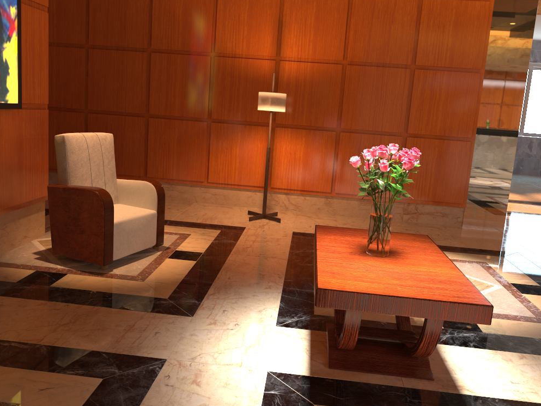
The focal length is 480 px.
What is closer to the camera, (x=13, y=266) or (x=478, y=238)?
(x=13, y=266)

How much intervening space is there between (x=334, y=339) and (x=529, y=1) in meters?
4.87

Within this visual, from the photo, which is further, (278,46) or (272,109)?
(278,46)

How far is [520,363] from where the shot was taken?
2656mm

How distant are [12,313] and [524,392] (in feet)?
9.06

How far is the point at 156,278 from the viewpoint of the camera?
349 cm

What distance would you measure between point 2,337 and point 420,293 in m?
2.09

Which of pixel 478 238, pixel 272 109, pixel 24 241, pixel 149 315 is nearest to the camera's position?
pixel 149 315

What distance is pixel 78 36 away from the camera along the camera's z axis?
19.5ft

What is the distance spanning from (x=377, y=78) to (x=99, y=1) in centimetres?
352

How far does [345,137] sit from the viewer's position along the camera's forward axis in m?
5.87

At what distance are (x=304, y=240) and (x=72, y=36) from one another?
12.8 ft

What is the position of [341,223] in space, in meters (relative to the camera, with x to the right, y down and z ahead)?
(0.83, 0.24, 5.66)

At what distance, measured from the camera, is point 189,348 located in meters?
2.55

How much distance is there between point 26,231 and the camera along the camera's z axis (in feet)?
13.3

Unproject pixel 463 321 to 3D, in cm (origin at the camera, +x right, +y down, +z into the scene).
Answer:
(79, 49, 202)

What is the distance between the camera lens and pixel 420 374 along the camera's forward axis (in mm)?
2446

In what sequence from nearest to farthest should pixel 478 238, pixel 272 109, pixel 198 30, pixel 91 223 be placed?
pixel 91 223, pixel 272 109, pixel 478 238, pixel 198 30

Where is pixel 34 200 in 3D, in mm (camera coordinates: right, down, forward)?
(-2009, -24, 4100)

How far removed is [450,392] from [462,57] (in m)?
4.38

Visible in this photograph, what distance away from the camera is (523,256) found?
15.8ft

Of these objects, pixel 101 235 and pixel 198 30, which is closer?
pixel 101 235

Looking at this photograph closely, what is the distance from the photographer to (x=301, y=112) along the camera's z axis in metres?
5.86
